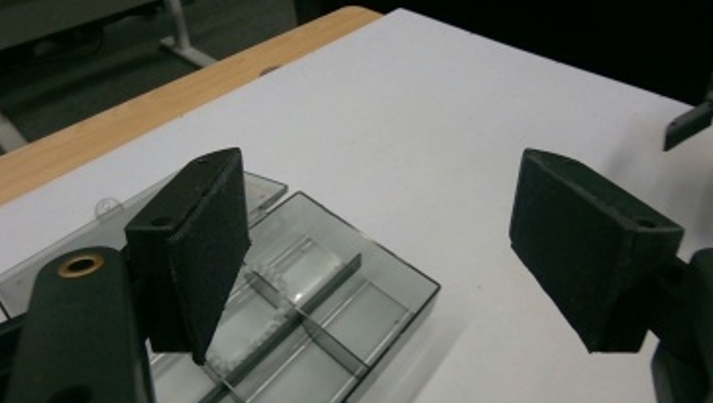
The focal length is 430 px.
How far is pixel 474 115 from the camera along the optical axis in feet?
1.533

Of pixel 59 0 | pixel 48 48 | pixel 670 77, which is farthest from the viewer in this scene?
pixel 48 48

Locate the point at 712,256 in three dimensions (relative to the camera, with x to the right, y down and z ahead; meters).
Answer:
(0.059, 0.009, 0.071)

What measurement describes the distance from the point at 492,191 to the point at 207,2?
7.838 feet

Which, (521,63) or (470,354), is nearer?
(470,354)

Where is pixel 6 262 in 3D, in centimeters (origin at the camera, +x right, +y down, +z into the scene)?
(-25.9, 4.5, 30.9)

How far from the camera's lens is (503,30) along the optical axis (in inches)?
37.69

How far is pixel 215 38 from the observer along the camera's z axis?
6.554 ft

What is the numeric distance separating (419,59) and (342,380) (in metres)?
0.421

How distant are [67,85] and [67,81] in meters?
0.028

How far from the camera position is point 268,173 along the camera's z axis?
1.273 feet

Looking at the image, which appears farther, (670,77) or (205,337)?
(670,77)

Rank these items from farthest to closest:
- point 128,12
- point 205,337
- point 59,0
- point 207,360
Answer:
point 128,12 > point 59,0 > point 207,360 > point 205,337

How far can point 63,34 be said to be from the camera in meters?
1.866

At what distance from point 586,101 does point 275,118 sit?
1.168ft

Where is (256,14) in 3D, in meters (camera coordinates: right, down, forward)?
(-0.524, -0.976, 2.205)

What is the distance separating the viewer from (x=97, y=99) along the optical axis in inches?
64.62

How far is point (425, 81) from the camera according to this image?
0.514m

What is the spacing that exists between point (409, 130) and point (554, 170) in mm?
355

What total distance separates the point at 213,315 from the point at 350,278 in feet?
0.725

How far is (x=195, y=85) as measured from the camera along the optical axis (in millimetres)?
520

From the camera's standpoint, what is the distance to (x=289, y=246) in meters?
0.326
